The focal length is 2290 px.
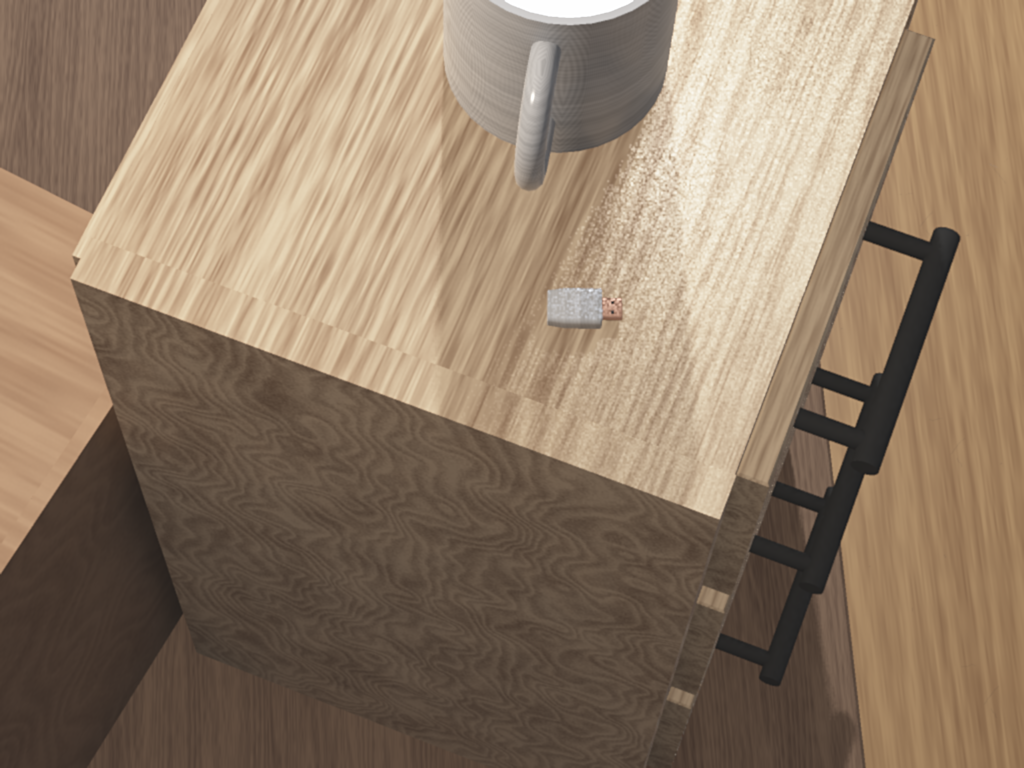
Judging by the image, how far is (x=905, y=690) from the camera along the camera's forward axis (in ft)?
6.056

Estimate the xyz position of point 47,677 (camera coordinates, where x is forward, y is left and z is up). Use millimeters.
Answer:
(1026, 208, -131)

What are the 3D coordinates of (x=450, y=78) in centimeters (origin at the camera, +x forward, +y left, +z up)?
(81.5, 2.2, 10.9)

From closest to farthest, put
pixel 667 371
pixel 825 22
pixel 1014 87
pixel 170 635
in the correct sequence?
pixel 667 371 < pixel 825 22 < pixel 170 635 < pixel 1014 87

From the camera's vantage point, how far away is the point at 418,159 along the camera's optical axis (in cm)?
80.9

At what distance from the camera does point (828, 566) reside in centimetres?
97.5

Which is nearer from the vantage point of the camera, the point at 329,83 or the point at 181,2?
the point at 329,83

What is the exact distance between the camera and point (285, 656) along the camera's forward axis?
1.119m

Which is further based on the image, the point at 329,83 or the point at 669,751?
the point at 669,751

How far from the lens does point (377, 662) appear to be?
3.498ft

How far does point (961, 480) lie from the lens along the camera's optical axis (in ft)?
6.303

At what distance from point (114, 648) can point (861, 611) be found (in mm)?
908

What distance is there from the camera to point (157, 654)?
1.178 metres

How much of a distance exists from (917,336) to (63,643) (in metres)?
0.410

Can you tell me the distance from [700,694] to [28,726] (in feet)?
1.136

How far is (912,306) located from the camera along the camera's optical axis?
87.2 centimetres

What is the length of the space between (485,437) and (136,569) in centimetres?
35.5
